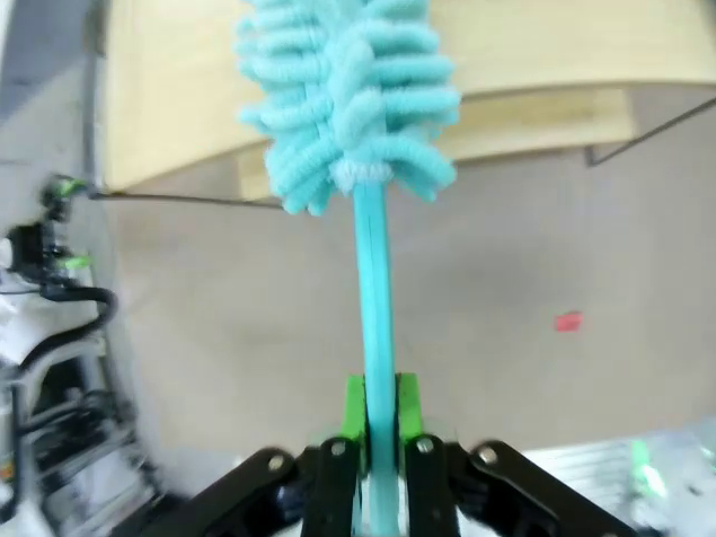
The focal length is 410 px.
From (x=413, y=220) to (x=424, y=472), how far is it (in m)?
0.453

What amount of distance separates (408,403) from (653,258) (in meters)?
0.502

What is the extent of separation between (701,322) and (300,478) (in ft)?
1.987

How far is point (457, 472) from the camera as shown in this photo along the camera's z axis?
9.6 centimetres

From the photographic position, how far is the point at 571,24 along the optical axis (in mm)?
155

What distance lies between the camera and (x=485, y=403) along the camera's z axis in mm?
527

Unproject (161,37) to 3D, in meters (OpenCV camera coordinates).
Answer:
(-0.128, -0.152, 0.215)

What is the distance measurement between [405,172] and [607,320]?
47.8 cm

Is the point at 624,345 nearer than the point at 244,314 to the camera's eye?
Yes

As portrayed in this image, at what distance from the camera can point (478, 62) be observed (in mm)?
170

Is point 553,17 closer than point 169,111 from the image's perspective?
Yes

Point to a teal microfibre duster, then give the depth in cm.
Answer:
(342, 100), 11.8 cm

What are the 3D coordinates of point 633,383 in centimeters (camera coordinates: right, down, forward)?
(39.0, 15.9, 46.6)

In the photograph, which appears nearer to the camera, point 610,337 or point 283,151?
point 283,151

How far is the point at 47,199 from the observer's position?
0.409 m

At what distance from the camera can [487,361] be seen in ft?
1.707

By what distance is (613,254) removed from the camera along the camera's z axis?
1.507ft

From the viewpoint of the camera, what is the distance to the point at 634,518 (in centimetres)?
58.3
